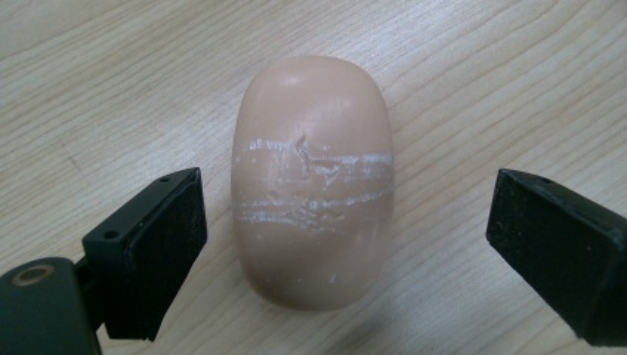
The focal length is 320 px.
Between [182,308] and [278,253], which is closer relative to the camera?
[278,253]

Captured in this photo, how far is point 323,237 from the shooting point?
107mm

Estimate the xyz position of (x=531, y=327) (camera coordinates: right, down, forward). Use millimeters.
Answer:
(92, 64, 135)

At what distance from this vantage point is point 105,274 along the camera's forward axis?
0.06m

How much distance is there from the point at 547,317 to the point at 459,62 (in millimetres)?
114

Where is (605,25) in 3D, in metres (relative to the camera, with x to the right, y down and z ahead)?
(0.119, -0.062, 0.130)

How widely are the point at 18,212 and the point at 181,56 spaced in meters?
0.10

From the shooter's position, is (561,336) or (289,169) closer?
(289,169)

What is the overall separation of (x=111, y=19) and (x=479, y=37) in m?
0.15

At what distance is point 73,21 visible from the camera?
133 mm

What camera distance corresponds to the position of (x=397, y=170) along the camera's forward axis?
0.13 m

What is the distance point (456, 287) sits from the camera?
0.14 m

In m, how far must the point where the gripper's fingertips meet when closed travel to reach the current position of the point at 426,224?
0.04

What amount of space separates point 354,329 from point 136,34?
0.502 feet

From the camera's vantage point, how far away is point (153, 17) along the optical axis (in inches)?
5.20

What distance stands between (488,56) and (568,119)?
0.139 feet

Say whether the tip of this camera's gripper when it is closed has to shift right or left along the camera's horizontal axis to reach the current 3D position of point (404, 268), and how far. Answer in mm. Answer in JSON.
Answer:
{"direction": "right", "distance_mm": 29}

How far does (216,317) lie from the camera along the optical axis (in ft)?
0.44

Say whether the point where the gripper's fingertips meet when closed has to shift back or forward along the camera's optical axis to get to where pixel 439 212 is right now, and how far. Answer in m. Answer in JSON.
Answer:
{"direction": "forward", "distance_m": 0.021}

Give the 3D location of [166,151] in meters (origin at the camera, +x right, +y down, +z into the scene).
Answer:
(-0.062, -0.011, 0.134)

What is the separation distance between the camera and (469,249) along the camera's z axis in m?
0.13

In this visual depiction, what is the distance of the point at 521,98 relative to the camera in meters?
0.13

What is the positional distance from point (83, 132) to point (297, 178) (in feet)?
0.32

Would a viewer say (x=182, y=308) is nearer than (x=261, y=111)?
No

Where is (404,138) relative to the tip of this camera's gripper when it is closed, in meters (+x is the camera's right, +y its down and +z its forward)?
(0.028, -0.024, 0.020)
